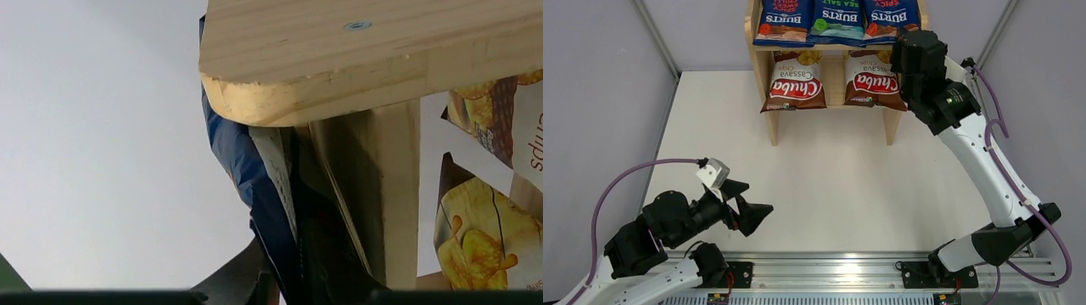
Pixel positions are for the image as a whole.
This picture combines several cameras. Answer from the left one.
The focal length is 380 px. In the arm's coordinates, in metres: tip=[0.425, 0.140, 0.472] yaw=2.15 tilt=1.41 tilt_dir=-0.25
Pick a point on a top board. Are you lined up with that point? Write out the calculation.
Top board: at (398, 8)
Where the gripper would land, going straight down: (373, 209)
Offset right in the image ≈ -0.074 m (measured in the arm's xy plane; from this camera angle, the point appears right of the landing spot)
Offset up in the image ≈ 0.000 m
Image right, in the arm's axes = (cos(yaw), sin(yaw)) = (cos(2.15), sin(2.15)) = (-0.547, 0.837)
Image up, in the arm's axes = (-sin(yaw), cos(yaw)) = (-0.837, -0.547)
Move = offset right × image right + offset up × image up = -0.074 × (-0.547, 0.837) + 0.000 × (-0.837, -0.547) = (0.040, -0.062) m
Target = tip + move = (0.425, 0.140) + (0.040, -0.062) = (0.465, 0.078) m
Length of the move = √(0.040² + (-0.062)²) = 0.074 m
Lined up (within 0.02 m)? 0.074 ≥ 0.02, so no
